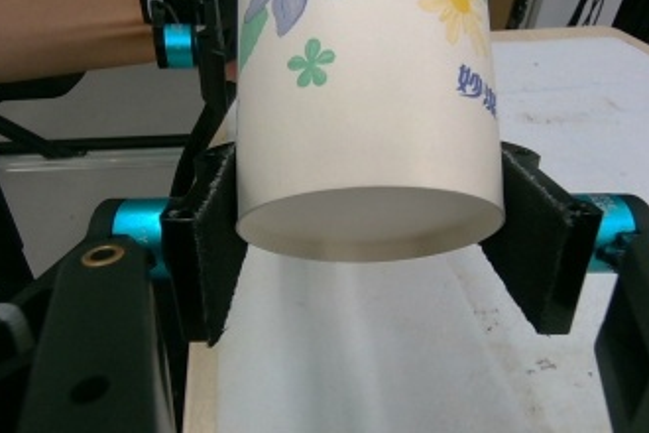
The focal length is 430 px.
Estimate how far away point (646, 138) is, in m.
0.37
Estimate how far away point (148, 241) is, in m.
0.08
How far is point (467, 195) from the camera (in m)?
0.07
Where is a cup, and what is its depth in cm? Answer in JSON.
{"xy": [368, 109], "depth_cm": 7.3}
